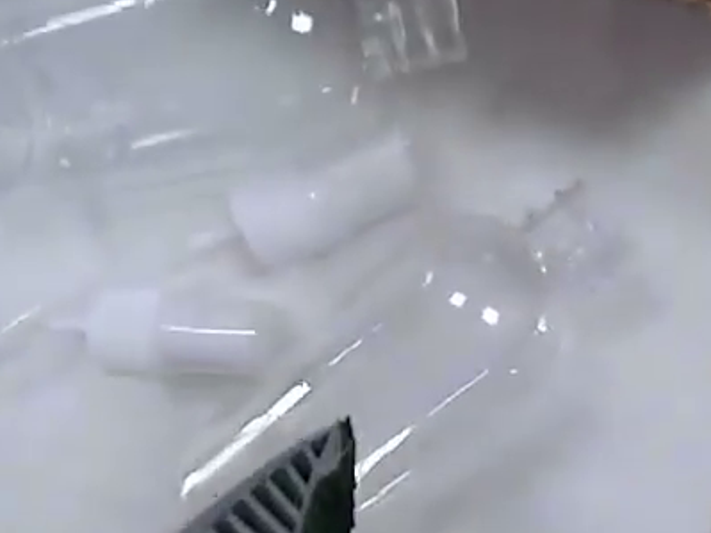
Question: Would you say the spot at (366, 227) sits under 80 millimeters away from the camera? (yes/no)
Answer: No

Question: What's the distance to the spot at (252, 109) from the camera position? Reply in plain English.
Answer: It's roughly 199 millimeters from the lens.

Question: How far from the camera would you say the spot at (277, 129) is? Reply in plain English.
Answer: Approximately 198 millimeters.

